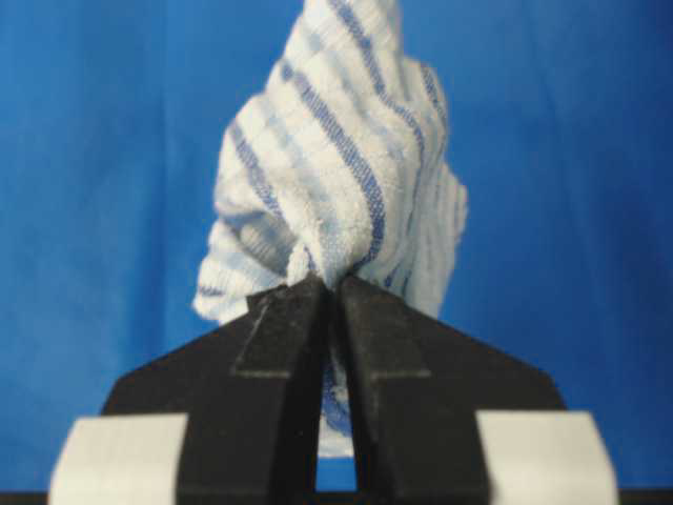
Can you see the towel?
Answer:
Yes.
